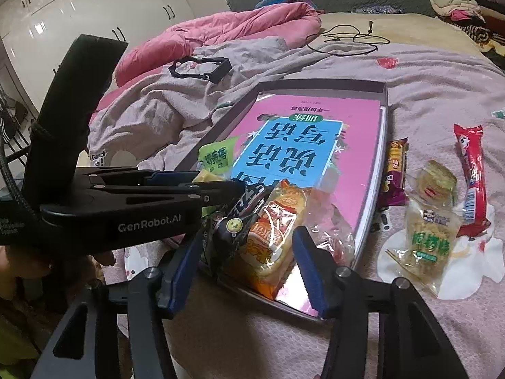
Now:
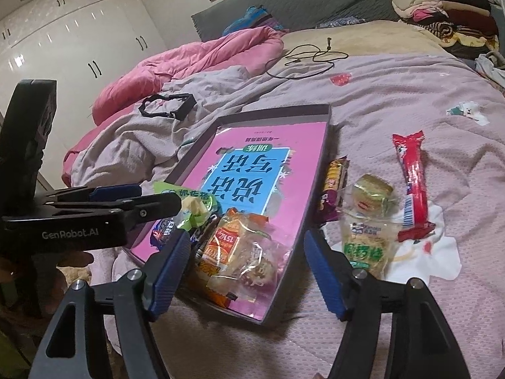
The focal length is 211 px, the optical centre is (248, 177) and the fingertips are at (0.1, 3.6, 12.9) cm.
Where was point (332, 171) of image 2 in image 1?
[394, 151]
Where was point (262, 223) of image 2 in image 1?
[322, 199]
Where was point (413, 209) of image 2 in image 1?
[475, 204]
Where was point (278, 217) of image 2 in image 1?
[336, 195]
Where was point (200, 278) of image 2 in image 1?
[246, 262]
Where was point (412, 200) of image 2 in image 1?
[474, 194]
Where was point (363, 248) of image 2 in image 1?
[433, 239]
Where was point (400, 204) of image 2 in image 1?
[459, 197]
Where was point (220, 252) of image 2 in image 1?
[273, 230]
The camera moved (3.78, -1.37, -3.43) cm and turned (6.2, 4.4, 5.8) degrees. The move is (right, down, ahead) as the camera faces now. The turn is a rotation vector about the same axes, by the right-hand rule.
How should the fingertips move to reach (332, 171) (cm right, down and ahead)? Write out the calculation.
Match in image 1: (394, 151)
Lens distortion: too large to triangulate
Depth ≈ 22.2 cm
Right of the camera ≈ 9.4 cm
Down from the camera ≈ -0.7 cm
From the fingertips = (right, down, depth) - fingertips = (9.4, -0.7, 22.2) - (0.1, 3.6, 12.9) = (9.3, -4.3, 9.3) cm
If I closed now, would that point be between the fingertips? no
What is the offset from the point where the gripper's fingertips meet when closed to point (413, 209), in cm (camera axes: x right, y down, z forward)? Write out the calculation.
Match in image 1: (475, 204)
Lens distortion: too large to triangulate
Depth ≈ 13.9 cm
Right of the camera ≈ 14.2 cm
Down from the camera ≈ 2.8 cm
From the fingertips = (right, down, depth) - fingertips = (14.2, 2.8, 13.9) - (0.1, 3.6, 12.9) = (14.1, -0.8, 1.0) cm
If I closed now, would that point be between the fingertips? no
